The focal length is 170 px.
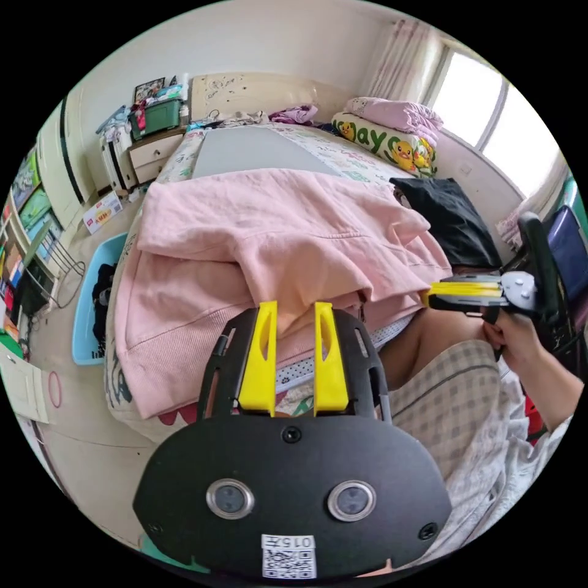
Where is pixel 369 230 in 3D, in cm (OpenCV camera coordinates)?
(12.9, -12.4, 27.7)

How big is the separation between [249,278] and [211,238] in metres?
0.072

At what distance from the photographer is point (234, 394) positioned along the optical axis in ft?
0.204

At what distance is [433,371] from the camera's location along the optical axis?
6.68 inches

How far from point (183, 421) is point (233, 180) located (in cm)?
37.8

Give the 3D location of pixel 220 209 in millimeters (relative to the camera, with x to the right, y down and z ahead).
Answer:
(-114, -135, 223)

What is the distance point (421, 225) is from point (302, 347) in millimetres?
347

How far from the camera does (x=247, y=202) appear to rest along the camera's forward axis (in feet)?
0.777

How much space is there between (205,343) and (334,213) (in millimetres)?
278

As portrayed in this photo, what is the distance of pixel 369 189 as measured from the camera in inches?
15.00

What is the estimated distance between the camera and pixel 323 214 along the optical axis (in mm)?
272

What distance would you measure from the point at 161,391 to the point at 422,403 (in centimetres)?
29.7

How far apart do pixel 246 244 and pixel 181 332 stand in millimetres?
120

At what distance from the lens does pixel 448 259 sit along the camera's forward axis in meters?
0.341

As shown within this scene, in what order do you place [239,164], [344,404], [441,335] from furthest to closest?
[239,164], [441,335], [344,404]

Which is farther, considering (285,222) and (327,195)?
(327,195)

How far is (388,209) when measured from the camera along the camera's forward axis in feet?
0.977

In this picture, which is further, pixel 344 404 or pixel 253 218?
pixel 253 218

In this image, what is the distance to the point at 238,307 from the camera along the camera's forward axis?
18.0 cm

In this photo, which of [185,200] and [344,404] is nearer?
[344,404]

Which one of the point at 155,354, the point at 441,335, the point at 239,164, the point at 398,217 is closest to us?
the point at 155,354

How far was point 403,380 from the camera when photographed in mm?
253

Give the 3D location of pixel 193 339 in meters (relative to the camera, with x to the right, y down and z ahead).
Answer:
(-0.109, 0.041, 0.162)
